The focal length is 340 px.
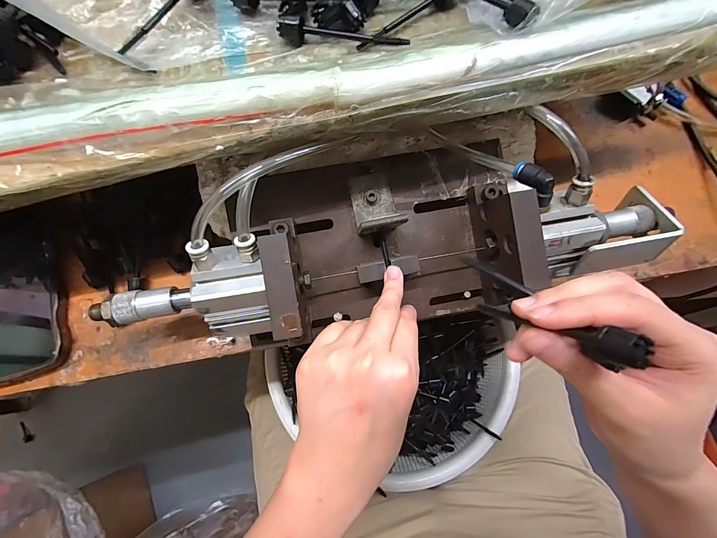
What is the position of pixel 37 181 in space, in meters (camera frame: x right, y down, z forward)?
(-0.198, -0.054, 0.206)

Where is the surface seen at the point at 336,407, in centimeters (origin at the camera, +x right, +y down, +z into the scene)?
(-1.2, 7.7, 18.6)

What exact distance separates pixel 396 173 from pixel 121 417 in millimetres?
1073

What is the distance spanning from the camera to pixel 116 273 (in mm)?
323

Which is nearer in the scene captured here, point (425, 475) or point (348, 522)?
point (348, 522)

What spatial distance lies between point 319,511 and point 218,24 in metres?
0.319

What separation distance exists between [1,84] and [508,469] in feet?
1.950

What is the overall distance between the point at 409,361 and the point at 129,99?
223 mm

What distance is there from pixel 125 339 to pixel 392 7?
0.357m

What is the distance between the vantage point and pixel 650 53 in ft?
0.747

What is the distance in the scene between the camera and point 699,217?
35.7cm

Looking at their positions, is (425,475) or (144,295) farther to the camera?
(425,475)

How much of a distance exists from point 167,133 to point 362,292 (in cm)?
18.3

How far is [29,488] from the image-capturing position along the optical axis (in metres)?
0.615

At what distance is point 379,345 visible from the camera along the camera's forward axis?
194 mm

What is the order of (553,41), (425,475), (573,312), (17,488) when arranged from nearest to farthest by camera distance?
1. (573,312)
2. (553,41)
3. (425,475)
4. (17,488)

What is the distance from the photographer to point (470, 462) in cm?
43.7

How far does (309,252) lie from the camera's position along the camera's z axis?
0.963 ft

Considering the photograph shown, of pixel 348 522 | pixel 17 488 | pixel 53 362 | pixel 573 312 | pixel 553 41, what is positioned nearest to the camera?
pixel 573 312

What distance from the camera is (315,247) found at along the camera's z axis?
0.294m

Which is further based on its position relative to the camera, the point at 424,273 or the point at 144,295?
the point at 424,273

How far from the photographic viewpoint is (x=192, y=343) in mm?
311

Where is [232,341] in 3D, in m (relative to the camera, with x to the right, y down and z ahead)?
(-0.117, 0.068, 0.311)
